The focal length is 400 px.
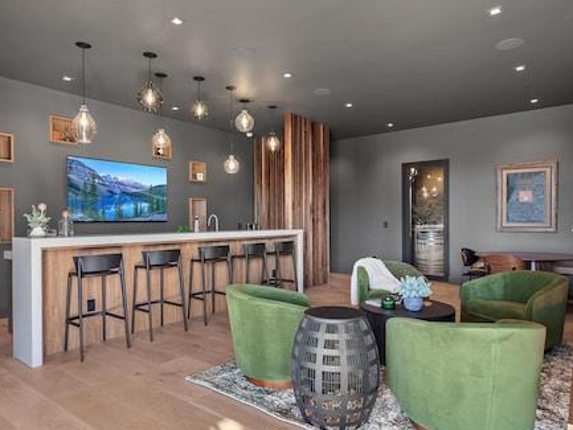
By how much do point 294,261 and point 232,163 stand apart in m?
1.96

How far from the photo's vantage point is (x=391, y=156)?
899 cm

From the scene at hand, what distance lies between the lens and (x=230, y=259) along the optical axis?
5534 mm

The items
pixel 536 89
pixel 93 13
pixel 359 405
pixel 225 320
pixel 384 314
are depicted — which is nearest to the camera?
pixel 359 405

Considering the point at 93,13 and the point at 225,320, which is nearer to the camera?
the point at 93,13

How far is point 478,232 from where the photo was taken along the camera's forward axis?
780 centimetres

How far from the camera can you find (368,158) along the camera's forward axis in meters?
9.35

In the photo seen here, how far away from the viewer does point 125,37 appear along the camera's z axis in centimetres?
438

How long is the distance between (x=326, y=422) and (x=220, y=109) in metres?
5.89

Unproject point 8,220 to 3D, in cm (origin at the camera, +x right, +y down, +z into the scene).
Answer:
(-384, 8, 563)

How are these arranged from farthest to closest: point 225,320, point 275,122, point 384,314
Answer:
point 275,122 → point 225,320 → point 384,314

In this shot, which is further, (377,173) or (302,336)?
(377,173)

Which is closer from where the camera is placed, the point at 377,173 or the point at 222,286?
the point at 222,286

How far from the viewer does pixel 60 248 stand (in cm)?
401

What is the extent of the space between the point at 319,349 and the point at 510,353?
99cm

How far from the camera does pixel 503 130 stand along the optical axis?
24.9 ft

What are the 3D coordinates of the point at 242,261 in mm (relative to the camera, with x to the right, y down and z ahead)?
(-654, 705, 6061)

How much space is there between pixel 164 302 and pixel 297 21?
3.35 meters

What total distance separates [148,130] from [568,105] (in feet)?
23.9

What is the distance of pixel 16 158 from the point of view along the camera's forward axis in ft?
18.8

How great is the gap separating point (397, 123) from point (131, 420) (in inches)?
284

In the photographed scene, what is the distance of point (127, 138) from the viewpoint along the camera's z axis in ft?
23.3

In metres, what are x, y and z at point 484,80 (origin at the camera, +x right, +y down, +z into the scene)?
(2.77, -1.87, 5.72)
